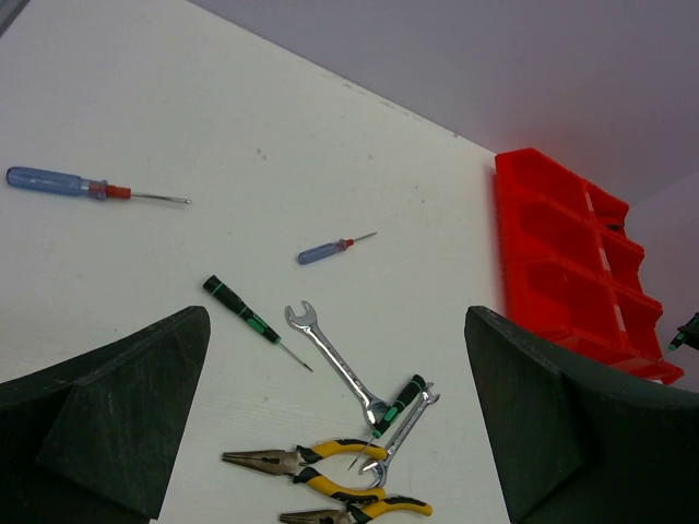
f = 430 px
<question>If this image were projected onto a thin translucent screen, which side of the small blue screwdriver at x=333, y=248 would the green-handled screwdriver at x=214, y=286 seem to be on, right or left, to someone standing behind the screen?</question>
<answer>right</answer>
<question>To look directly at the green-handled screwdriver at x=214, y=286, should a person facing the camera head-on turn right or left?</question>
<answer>right</answer>
